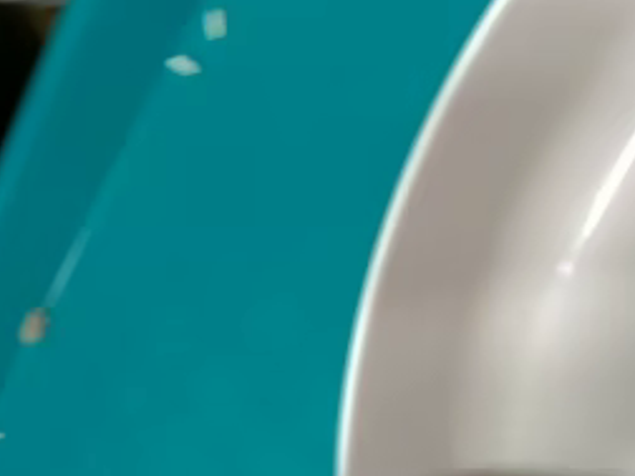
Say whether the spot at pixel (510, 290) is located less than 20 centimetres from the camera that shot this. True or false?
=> True.
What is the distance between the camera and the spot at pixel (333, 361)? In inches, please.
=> Maybe 5.0 inches.
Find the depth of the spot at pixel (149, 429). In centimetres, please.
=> Close to 15.5 centimetres.
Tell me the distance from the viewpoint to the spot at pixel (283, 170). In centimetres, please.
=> Its depth is about 13.5 centimetres.
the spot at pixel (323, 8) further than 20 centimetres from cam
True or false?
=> False.
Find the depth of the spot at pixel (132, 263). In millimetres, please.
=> 158 millimetres or so.
